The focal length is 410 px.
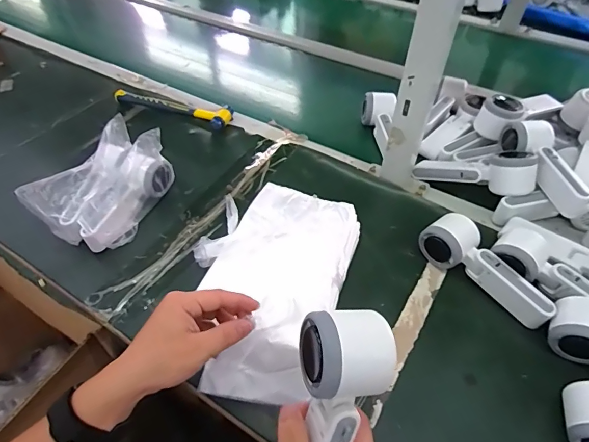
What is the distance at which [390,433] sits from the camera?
1.364 ft

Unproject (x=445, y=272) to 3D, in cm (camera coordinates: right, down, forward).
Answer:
(19.7, 6.8, 54.1)

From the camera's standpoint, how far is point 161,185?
615 millimetres

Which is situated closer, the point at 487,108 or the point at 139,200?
the point at 139,200

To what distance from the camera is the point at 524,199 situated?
575 mm

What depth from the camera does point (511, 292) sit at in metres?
0.489

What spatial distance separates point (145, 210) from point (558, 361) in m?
0.562

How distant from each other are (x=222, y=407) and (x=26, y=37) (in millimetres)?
1088

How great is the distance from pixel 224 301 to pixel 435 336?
26.3 centimetres

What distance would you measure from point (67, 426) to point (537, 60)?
1679 mm

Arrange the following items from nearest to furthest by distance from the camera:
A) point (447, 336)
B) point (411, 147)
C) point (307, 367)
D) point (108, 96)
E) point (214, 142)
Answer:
point (307, 367)
point (447, 336)
point (411, 147)
point (214, 142)
point (108, 96)

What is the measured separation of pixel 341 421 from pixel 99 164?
1.635 feet

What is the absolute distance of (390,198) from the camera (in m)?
0.620

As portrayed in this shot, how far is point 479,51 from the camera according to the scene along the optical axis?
1.135 meters

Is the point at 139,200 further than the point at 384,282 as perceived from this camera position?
Yes

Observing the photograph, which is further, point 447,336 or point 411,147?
point 411,147

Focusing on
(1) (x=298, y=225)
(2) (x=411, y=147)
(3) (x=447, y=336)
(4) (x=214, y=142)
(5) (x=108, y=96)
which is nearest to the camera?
(3) (x=447, y=336)

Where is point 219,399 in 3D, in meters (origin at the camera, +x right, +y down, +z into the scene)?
(-0.080, 0.191, 0.429)

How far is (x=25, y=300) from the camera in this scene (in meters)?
0.838

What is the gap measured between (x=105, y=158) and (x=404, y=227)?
450 mm

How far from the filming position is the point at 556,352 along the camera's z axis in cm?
46.7

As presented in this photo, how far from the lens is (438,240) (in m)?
0.528

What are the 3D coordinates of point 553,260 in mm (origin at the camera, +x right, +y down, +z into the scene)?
(319, 48, 514)
